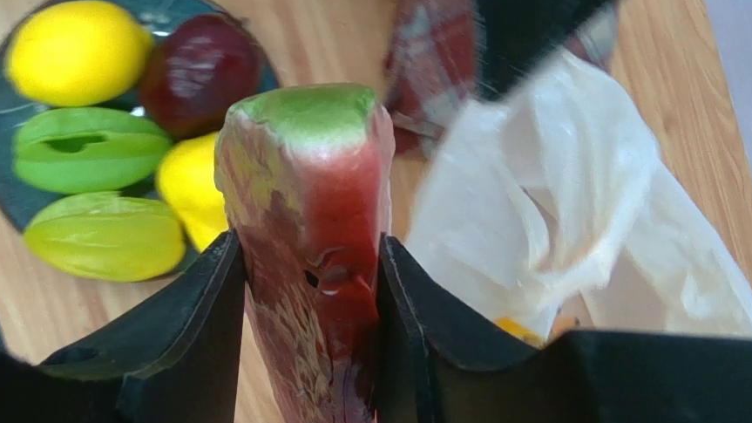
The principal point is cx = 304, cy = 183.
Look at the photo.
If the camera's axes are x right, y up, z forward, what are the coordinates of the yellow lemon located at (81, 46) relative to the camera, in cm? (-13.7, 8.4, 34.3)
